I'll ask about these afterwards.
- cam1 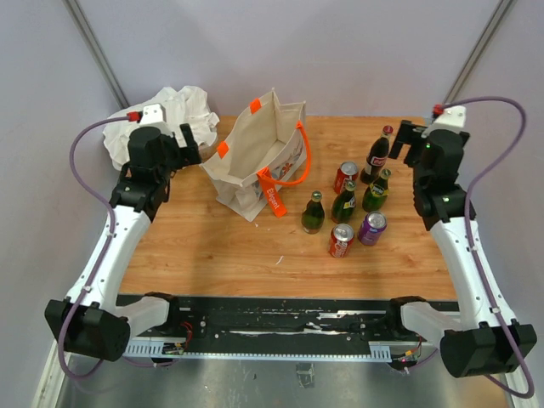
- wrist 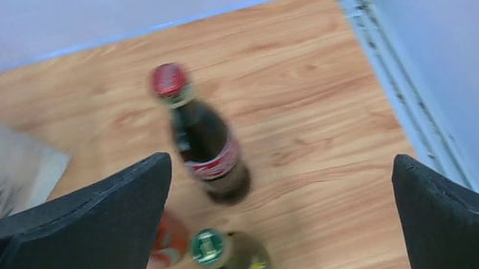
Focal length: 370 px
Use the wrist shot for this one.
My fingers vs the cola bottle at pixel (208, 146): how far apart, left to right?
0.070 m left
